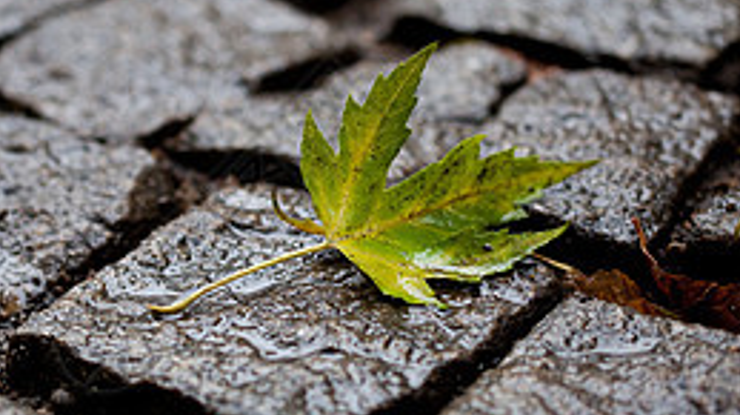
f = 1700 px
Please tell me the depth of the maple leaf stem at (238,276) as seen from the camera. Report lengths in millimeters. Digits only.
436
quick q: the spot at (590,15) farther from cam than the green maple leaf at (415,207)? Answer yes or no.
yes
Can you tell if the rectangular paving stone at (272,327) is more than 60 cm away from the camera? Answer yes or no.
no
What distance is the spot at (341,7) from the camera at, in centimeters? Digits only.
57
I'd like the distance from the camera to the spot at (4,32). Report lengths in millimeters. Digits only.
562
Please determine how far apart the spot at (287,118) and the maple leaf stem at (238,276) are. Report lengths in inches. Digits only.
3
